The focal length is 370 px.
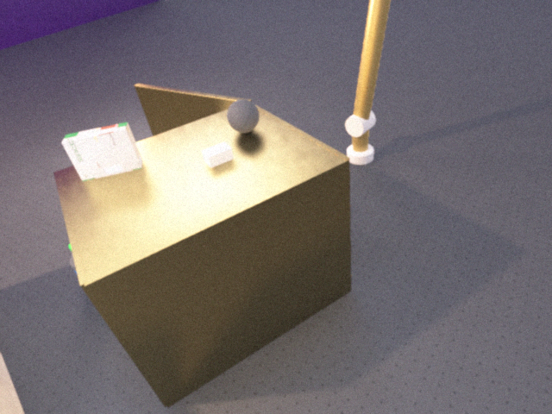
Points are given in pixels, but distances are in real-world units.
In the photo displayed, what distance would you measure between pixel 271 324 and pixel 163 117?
62.4cm

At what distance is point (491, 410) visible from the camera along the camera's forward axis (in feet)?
1.75

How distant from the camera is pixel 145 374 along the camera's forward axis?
21.13 inches

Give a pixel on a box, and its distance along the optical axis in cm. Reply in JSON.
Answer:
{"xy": [103, 151], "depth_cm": 57.7}

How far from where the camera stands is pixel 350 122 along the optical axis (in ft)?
3.33

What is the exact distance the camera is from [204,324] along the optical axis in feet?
1.80

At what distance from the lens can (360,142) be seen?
1045 mm

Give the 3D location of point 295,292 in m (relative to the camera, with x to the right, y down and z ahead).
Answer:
(0.033, 0.146, 0.632)

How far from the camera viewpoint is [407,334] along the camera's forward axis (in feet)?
2.10

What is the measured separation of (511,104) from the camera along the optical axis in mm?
1242

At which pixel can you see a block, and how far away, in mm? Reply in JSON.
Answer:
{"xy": [217, 154], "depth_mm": 573}

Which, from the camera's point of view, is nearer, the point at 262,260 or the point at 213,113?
the point at 262,260

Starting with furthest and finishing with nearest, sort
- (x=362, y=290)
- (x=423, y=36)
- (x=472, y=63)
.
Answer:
(x=423, y=36), (x=472, y=63), (x=362, y=290)

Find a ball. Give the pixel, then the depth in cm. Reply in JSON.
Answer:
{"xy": [242, 116], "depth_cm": 62.2}

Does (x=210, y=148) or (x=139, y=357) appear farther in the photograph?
(x=210, y=148)

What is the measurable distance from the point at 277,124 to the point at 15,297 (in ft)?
2.33

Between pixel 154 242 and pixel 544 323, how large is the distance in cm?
64.3

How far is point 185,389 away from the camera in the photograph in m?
0.60

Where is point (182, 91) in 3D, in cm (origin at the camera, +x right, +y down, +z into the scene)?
(-22.2, -27.3, 87.7)

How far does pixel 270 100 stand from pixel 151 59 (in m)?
1.21
